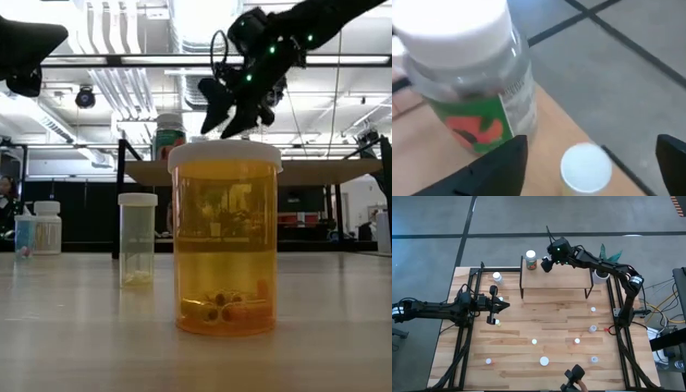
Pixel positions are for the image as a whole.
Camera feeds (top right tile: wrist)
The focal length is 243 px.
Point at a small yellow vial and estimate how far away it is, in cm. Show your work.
Position in the image: (584, 171)
Edges: (560, 176), (611, 176)
Apparent size = 611 - 560 = 51 px
Real size ≈ 2.5 cm
Distance = focal length × real size / apparent size = 243 × 2.5 / 51 = 11.9 cm
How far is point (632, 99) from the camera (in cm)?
140.9
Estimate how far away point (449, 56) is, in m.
0.10
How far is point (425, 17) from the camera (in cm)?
9.8
